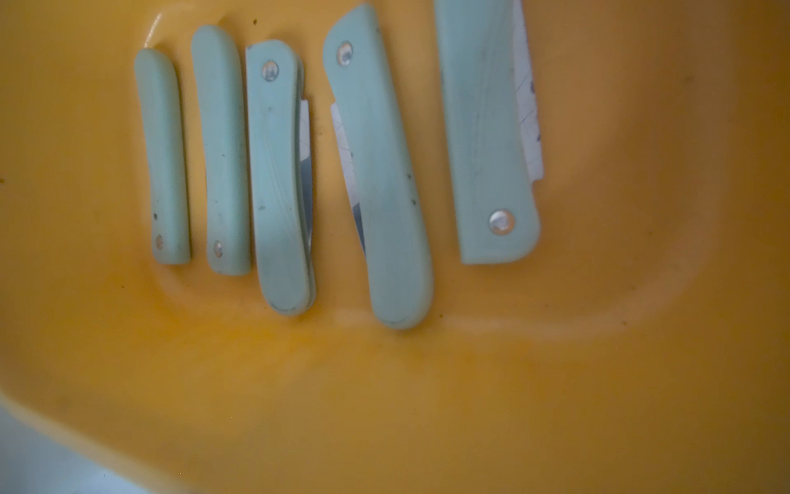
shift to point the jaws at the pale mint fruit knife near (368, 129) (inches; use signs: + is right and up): -0.3, 3.1
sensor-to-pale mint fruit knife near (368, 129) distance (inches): 3.9
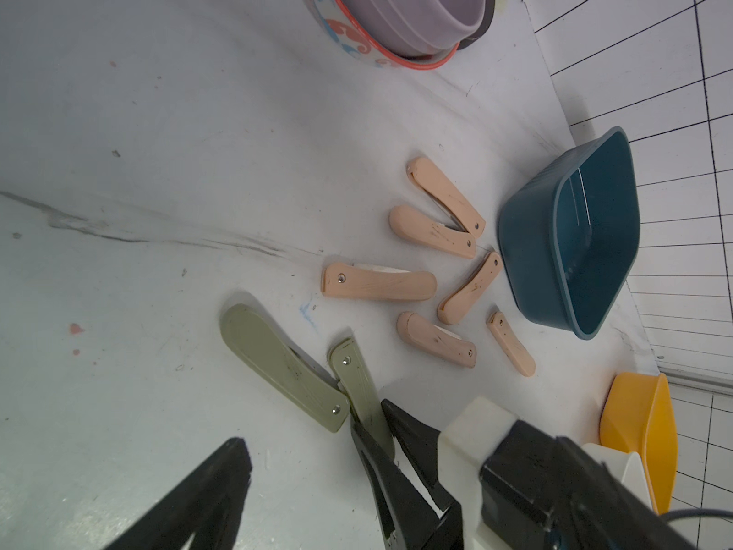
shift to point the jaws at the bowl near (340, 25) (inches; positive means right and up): -1.1, 5.0
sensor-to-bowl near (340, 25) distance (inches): 6.6
